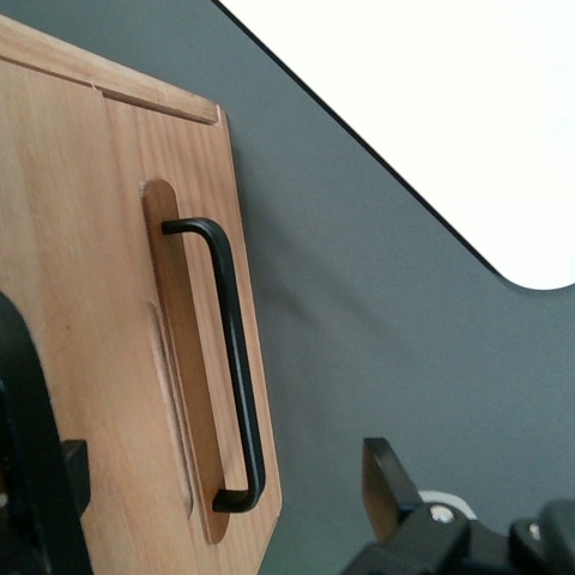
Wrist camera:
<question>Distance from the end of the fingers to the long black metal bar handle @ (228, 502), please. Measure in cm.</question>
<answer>13.1 cm.</answer>
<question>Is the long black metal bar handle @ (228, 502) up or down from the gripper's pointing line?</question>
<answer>Down.</answer>
